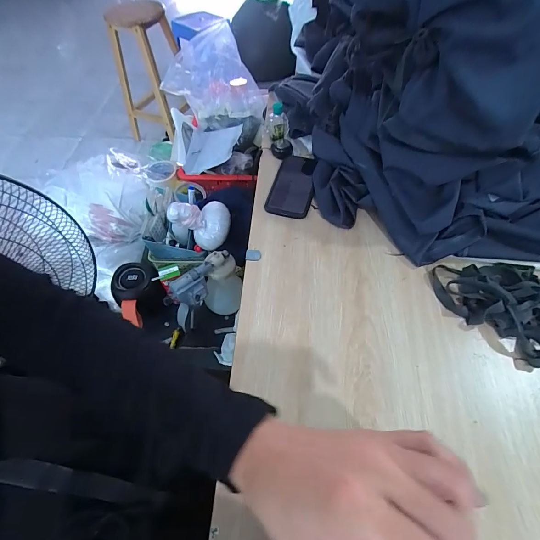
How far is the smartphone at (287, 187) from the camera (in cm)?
58.4
